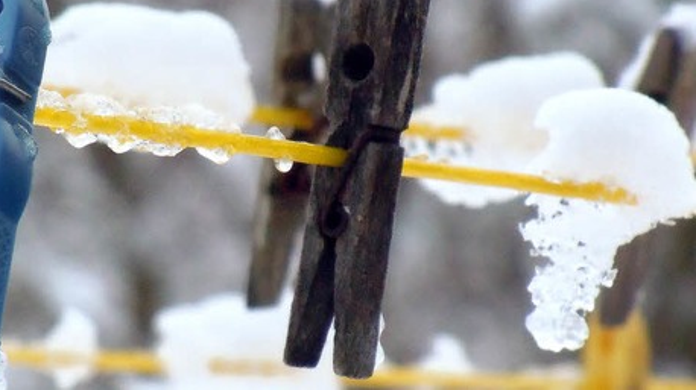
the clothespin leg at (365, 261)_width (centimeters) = 1
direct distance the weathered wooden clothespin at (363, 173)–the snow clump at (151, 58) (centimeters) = 11
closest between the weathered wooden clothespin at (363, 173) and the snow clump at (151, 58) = weathered wooden clothespin
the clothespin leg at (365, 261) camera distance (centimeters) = 44
